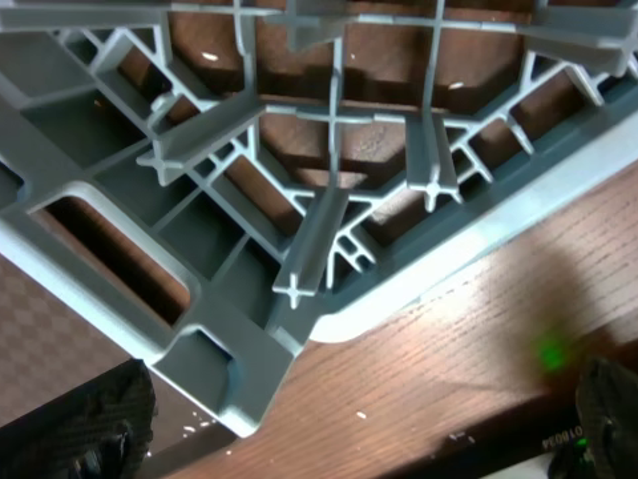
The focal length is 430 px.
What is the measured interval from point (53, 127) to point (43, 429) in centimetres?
13.5

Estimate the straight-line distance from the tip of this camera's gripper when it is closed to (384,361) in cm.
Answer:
17.9

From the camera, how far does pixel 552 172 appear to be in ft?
0.530

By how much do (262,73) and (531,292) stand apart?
177 millimetres

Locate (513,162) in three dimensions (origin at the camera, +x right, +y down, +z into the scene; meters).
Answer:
(0.086, -0.034, 0.182)

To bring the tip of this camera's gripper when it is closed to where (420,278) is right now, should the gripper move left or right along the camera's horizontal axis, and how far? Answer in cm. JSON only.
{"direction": "right", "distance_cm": 3.9}

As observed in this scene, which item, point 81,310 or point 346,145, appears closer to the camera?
point 81,310

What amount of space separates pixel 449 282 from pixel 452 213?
0.054 m

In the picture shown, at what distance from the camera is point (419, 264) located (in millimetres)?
193

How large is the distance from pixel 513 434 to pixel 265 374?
0.637 feet

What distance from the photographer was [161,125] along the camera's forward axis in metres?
0.204

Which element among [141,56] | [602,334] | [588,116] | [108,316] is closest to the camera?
[108,316]

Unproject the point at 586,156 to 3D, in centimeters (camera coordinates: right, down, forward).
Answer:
(10.3, -3.2, 15.6)

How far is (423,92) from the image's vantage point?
0.173 m

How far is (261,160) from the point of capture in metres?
0.201

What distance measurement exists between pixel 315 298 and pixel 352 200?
0.180ft

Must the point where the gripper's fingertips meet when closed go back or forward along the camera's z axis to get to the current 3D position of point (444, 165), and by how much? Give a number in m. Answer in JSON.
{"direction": "forward", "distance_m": 0.023}

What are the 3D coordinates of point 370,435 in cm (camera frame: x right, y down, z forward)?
(3.7, 13.8, 30.0)

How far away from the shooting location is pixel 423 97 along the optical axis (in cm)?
17.3

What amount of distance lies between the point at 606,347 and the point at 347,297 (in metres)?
0.155

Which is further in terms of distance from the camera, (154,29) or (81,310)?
(154,29)

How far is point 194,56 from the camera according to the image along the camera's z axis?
0.199 metres

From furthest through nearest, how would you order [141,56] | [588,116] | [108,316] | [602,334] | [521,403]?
[521,403] → [602,334] → [141,56] → [588,116] → [108,316]

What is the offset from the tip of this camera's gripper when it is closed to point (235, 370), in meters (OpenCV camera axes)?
(-0.039, 0.016, 0.074)

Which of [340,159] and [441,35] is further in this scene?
[340,159]

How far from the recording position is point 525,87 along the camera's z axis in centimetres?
16.1

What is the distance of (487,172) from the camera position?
0.587 feet
